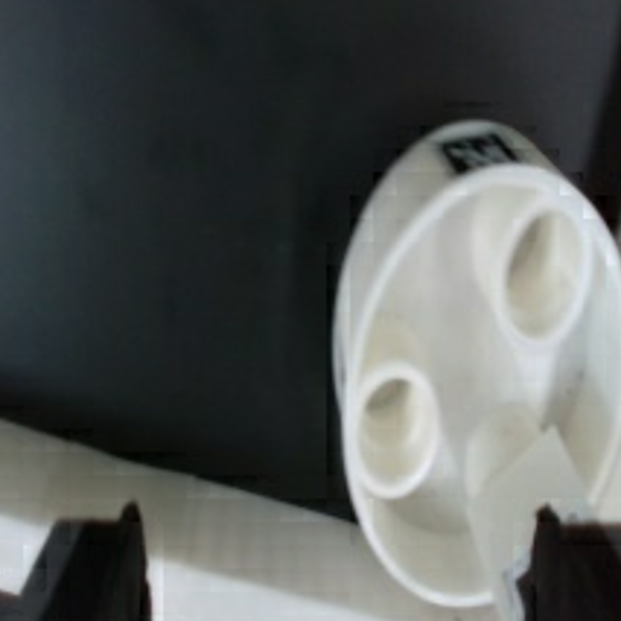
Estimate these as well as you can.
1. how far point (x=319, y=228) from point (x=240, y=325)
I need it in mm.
39 millimetres.
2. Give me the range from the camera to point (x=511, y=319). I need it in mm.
156 millimetres.
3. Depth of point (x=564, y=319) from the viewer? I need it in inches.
6.1 inches.
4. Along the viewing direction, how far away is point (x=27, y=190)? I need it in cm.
16.8 centimetres.
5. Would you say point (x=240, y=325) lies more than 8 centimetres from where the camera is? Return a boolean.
True
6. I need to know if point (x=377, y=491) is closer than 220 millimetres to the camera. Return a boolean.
True
